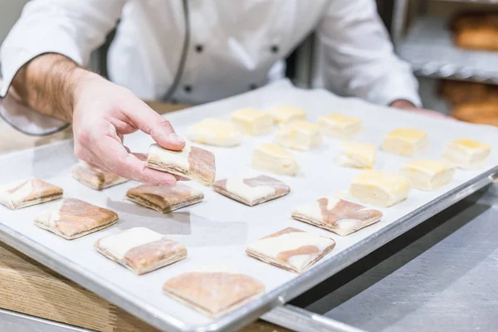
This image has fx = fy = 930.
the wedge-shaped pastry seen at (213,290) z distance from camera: 0.774m
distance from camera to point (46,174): 1.031m
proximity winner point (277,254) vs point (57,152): point (277,254)
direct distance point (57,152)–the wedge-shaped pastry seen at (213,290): 0.376m
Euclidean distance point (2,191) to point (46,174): 0.090m
